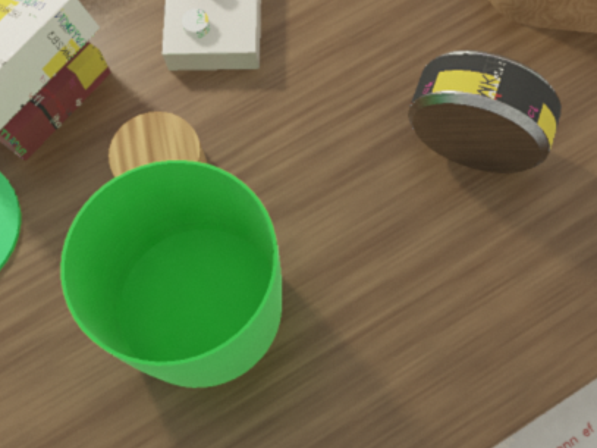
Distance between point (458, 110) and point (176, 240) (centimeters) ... 18.3
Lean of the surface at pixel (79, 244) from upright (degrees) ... 2
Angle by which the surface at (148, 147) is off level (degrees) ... 0
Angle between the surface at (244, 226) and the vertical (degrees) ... 5
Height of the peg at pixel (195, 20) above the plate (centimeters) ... 0.8
